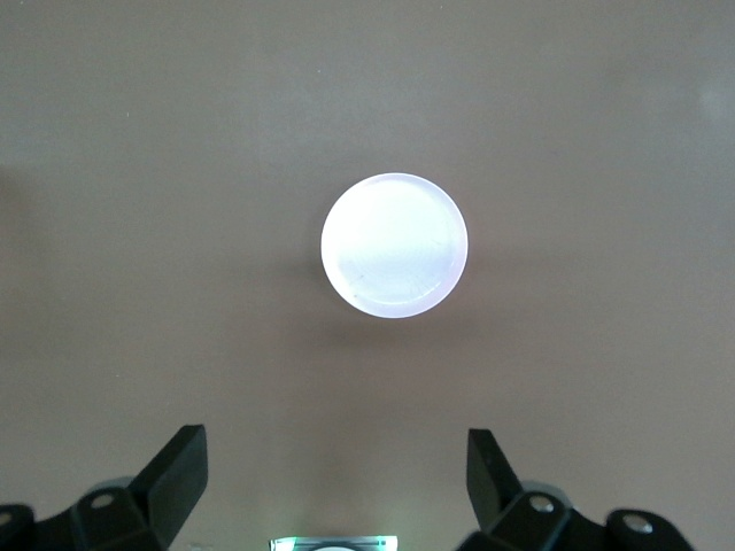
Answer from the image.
Q: Which way to the white plate located at x=394, y=245 from the tool tip, left or right?
Options: right | left
A: right
Q: Forward gap along the gripper's axis between gripper tips and the white plate located at x=394, y=245?
Options: 38.4 in | 10.7 in | 16.4 in | 25.1 in
A: 16.4 in
Q: vertical distance from gripper axis to the white plate located at x=394, y=245 (end-effector frame)?
Options: down 2.1 in | up 2.1 in
A: up 2.1 in
